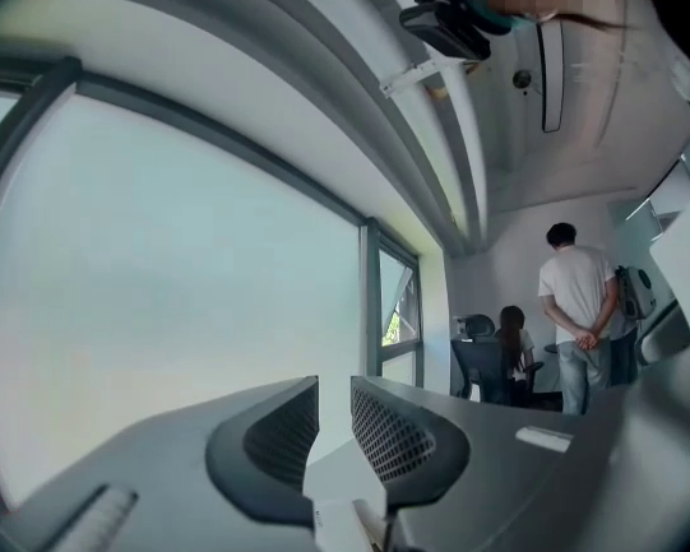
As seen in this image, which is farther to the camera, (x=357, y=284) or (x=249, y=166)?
(x=357, y=284)

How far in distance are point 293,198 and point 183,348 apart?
0.765 meters

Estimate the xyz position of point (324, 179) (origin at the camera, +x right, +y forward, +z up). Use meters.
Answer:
(-0.097, 0.899, 0.482)

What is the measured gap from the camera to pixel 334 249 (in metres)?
1.060

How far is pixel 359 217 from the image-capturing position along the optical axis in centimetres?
119.7

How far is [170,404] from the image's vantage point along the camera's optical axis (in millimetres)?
354

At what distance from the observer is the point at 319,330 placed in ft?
2.874

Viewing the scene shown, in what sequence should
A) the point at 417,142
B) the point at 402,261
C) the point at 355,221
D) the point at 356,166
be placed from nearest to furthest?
the point at 356,166, the point at 417,142, the point at 355,221, the point at 402,261

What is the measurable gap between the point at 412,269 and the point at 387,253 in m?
0.490

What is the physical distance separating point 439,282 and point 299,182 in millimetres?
1538

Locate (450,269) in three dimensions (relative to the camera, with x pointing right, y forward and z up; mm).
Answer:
(1268, 2164, 85)

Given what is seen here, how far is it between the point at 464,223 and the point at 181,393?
222.4 cm

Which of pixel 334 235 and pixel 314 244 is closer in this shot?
pixel 314 244

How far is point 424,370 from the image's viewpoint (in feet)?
5.469

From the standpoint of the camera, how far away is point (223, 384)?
1.630ft

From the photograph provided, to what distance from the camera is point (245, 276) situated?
2.071 feet

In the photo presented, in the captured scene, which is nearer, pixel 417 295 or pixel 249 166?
pixel 249 166

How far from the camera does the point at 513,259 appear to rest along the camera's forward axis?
2057 mm

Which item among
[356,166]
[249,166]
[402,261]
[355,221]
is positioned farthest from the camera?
[402,261]

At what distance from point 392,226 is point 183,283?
50.28 inches

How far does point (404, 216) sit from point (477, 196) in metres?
0.664

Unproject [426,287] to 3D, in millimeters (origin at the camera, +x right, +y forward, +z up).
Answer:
(806, 1827, -108)

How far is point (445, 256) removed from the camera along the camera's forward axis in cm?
194.8
